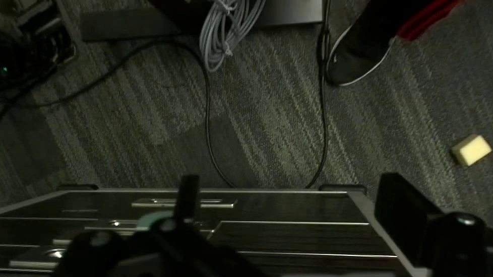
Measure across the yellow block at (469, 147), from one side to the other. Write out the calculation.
Physical size ≈ 6.0 cm
Edge pixels: (464, 139), (478, 160)
Size in the image = √((478 - 464)² + (160 - 139)²) = 25 px
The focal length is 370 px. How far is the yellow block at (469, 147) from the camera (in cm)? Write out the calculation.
Depth = focal length · physical size / size in the image = 370 · 6.0 / 25 = 88.8 cm
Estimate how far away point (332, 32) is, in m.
0.927
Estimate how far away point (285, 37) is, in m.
0.952
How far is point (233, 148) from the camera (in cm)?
102.0
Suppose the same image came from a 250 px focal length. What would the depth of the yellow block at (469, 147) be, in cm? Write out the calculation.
Depth = focal length · physical size / size in the image = 250 · 6.0 / 25 = 60.0 cm
